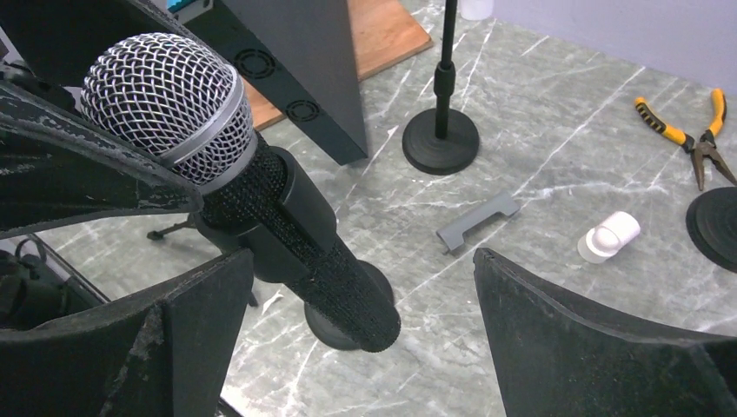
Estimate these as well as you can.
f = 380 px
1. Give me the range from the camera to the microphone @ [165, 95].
Estimated at 116 millimeters.
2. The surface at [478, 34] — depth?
It's about 635 millimeters away.
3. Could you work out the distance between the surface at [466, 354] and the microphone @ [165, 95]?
410 millimeters or so.
